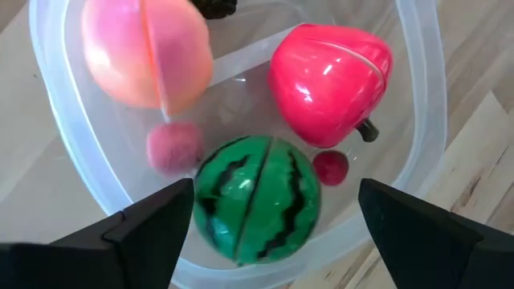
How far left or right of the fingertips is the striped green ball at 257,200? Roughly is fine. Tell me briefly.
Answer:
11 millimeters to the left.
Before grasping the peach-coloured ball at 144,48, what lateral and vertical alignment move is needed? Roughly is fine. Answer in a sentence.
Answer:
Adjust 51 millimeters to the left and 57 millimeters up.
